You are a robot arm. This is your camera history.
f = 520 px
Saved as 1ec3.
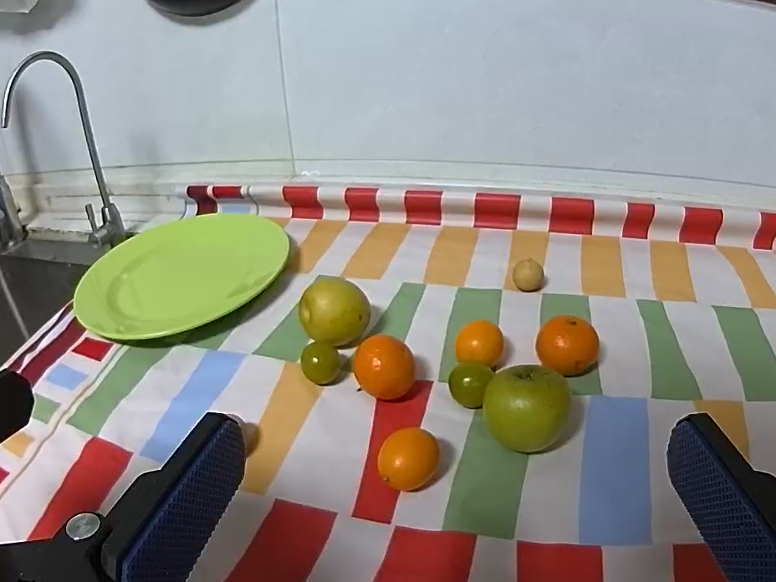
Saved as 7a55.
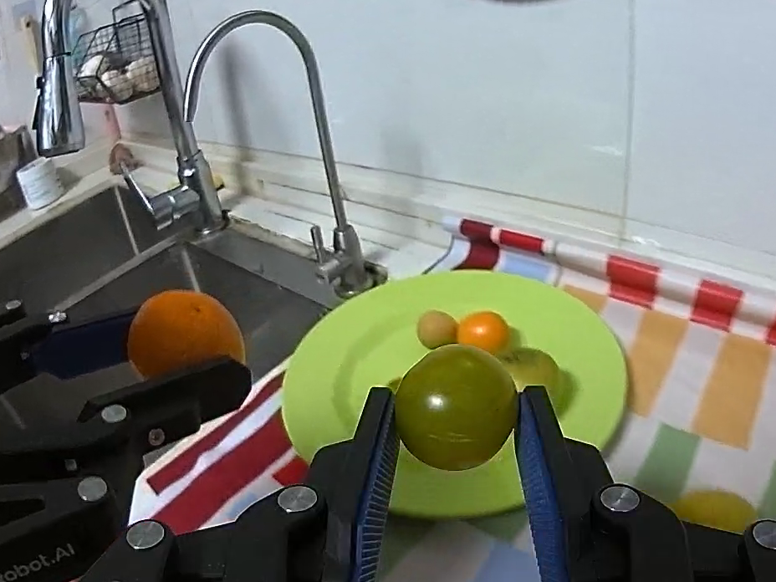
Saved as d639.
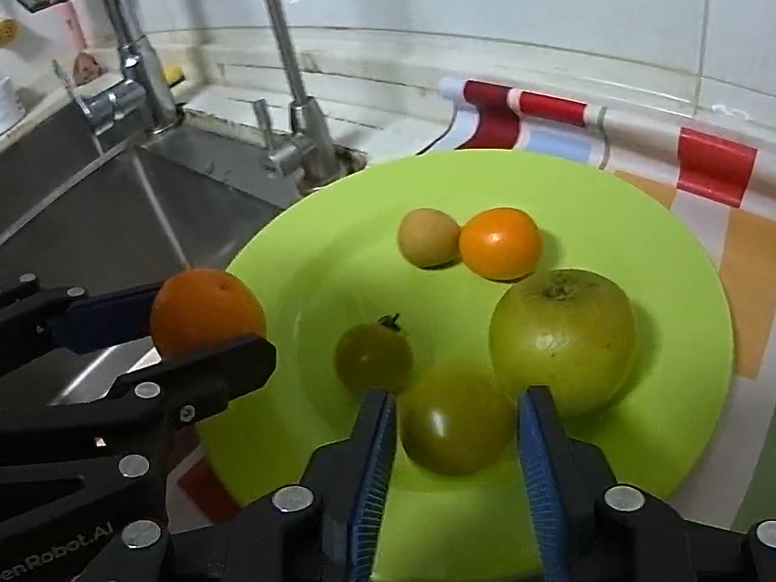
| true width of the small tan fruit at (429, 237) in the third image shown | 28 millimetres. |
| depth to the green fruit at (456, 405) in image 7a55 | 108 millimetres. |
